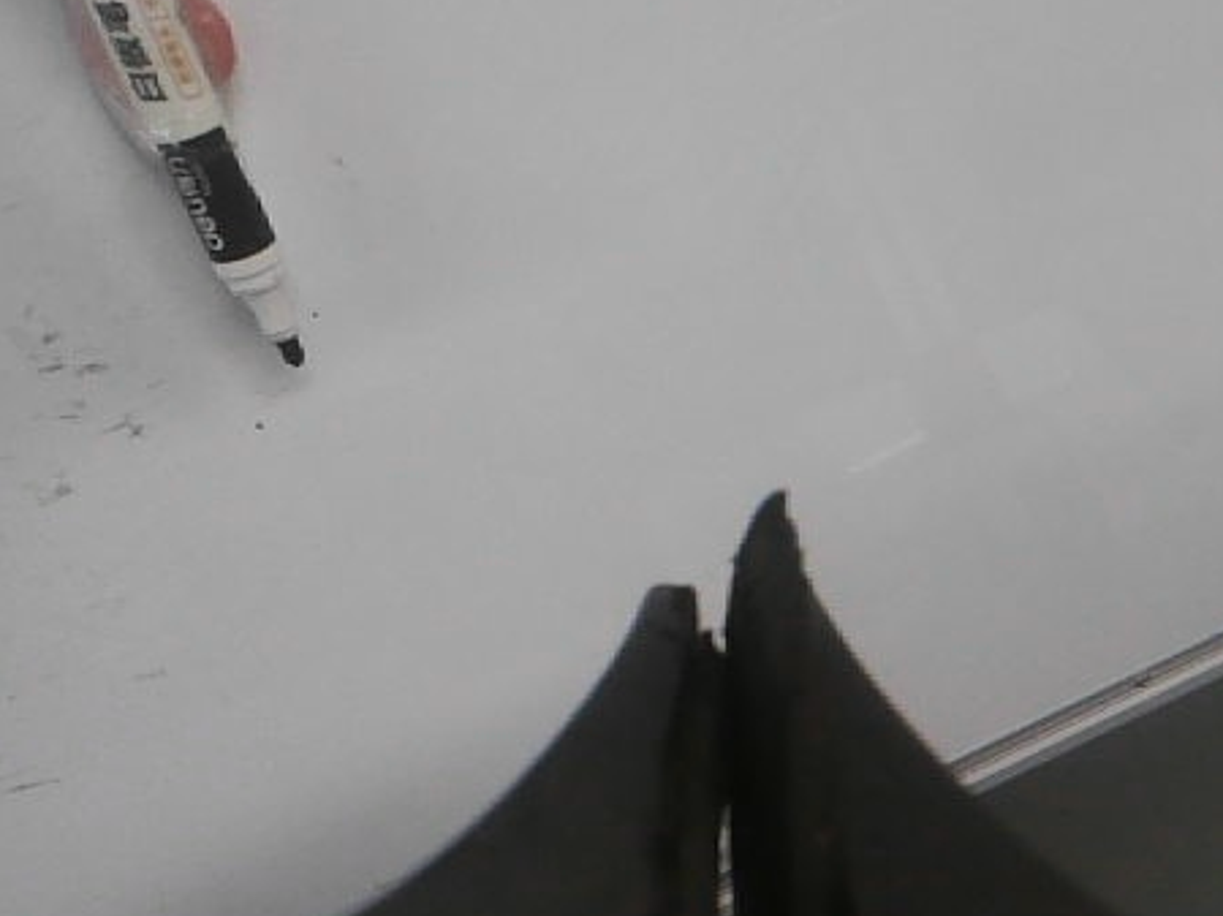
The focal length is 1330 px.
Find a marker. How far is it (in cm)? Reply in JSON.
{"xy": [156, 42], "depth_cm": 26.2}
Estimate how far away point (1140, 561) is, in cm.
42.9
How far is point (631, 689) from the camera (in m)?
0.105
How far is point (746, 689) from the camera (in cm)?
11.2
